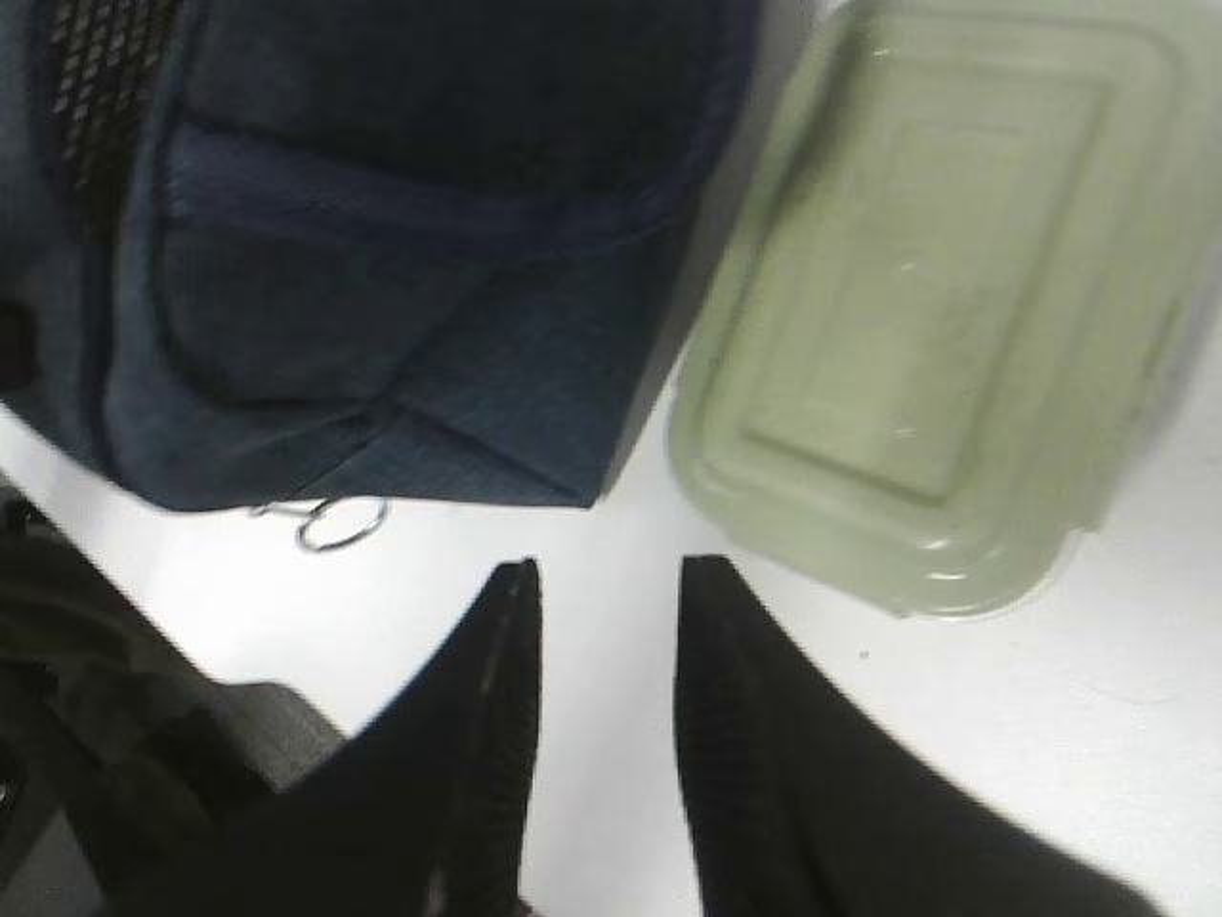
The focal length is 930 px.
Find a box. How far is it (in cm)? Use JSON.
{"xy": [934, 327], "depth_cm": 20.7}
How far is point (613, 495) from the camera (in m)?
0.32
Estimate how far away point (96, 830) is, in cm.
43.1
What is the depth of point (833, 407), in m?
0.22
